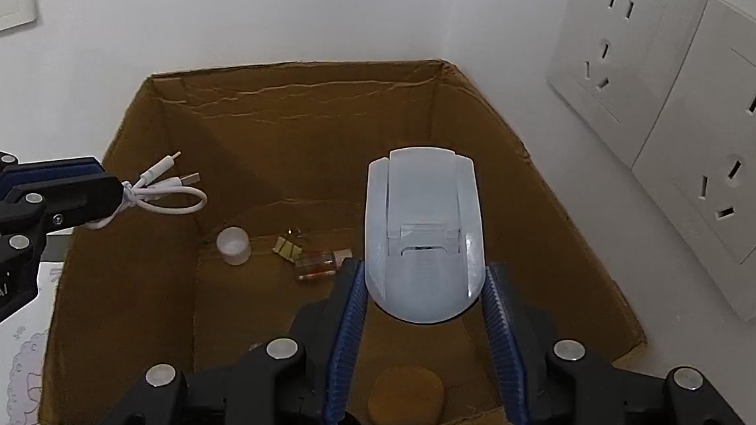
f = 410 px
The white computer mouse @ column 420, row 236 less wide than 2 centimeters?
No.
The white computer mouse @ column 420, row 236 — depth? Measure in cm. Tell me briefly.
The white computer mouse @ column 420, row 236 is at a depth of 12.4 centimeters.
